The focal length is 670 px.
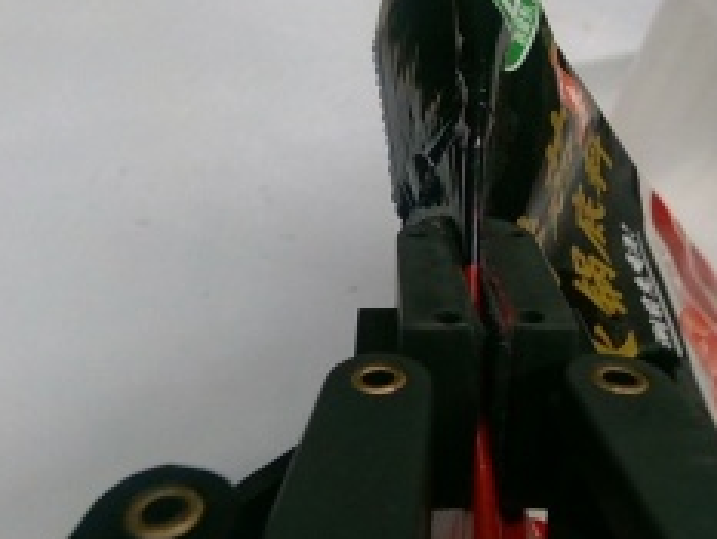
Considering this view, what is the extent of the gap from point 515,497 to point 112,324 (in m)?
0.177

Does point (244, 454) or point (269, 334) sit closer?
point (244, 454)

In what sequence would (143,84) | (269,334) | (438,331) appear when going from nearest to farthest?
(438,331)
(269,334)
(143,84)

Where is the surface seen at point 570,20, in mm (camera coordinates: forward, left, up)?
(362, -119, 140)

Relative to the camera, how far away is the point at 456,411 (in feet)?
0.259

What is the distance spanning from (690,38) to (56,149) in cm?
24.2

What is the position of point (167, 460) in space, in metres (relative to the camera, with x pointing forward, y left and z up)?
(0.207, 0.057, -0.057)

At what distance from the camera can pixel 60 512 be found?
0.195 metres

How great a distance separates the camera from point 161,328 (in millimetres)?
230

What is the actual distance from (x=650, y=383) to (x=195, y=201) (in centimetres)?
21.5

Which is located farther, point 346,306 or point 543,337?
point 346,306

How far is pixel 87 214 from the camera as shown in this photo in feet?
0.821

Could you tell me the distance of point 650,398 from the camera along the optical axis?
0.067 m

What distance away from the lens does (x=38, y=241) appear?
24.1cm

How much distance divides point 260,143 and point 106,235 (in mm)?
73

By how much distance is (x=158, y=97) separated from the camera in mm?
286

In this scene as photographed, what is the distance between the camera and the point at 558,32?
0.353 m
